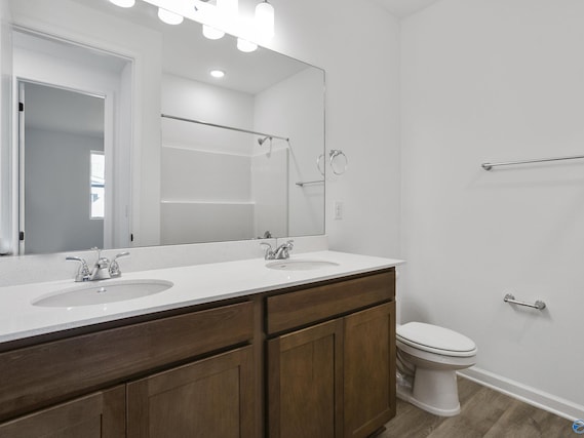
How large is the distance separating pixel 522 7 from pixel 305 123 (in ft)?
4.62

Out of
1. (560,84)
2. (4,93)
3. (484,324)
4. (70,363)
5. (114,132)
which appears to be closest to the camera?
(70,363)

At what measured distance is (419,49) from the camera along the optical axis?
7.60 ft

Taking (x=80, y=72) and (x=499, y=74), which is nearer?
(x=80, y=72)

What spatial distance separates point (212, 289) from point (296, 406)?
53 centimetres

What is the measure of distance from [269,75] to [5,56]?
3.58 ft

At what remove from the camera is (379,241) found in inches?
89.0

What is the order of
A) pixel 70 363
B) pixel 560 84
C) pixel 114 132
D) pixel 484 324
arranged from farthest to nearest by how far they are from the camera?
pixel 484 324 → pixel 560 84 → pixel 114 132 → pixel 70 363

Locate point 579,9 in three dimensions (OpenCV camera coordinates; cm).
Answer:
(147, -107, 161)

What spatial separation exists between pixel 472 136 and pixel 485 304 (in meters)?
1.07

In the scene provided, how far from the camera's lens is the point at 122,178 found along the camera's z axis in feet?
4.25

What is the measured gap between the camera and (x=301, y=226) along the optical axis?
6.16 ft

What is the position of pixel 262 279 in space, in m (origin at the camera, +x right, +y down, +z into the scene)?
(-0.11, 0.22, 1.13)

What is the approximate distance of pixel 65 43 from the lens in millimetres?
1172

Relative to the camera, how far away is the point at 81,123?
120 cm

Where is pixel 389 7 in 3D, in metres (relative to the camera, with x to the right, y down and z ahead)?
(0.70, -1.52, 2.27)

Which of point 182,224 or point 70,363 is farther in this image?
point 182,224

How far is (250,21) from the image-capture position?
1651mm

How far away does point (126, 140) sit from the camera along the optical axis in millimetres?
1310

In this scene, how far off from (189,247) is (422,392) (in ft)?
4.81

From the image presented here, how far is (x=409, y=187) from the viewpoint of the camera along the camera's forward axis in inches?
94.3

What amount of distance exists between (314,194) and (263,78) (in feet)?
2.32
